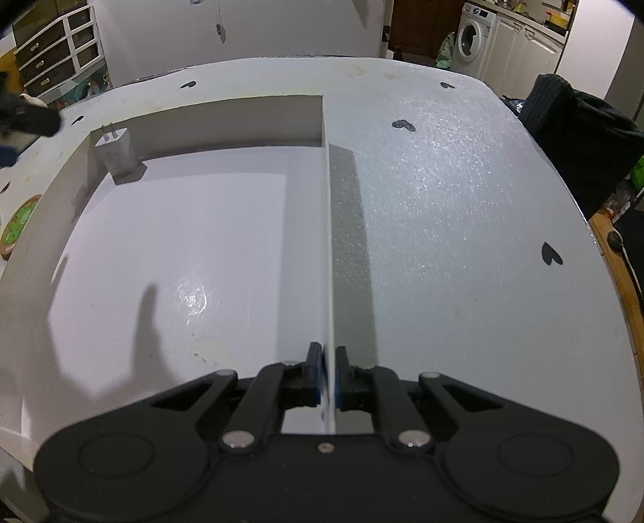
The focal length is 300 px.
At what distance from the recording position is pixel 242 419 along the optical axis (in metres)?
0.061

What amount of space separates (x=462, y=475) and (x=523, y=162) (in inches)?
14.49

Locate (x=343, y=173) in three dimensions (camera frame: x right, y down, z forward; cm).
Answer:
(1.4, -9.3, 25.1)

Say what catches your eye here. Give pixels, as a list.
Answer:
- shallow white box (327, 225)

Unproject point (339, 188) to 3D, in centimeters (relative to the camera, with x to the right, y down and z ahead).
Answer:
(0.9, -7.5, 24.1)

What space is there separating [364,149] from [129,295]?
0.242m

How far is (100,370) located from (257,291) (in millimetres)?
128

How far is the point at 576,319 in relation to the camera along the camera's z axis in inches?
7.23

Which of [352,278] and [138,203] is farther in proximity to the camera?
[138,203]

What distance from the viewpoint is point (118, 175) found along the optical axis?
0.252 meters

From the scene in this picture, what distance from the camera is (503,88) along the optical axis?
154.7 centimetres

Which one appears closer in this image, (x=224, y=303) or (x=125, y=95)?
(x=224, y=303)

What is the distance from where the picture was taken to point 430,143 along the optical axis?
0.284m

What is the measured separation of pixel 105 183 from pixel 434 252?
334 millimetres

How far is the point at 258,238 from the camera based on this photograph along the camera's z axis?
210 millimetres

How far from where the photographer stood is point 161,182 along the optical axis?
0.799 ft

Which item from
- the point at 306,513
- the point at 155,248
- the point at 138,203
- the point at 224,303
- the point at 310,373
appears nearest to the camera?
the point at 306,513

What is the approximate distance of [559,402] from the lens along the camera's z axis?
0.152 meters
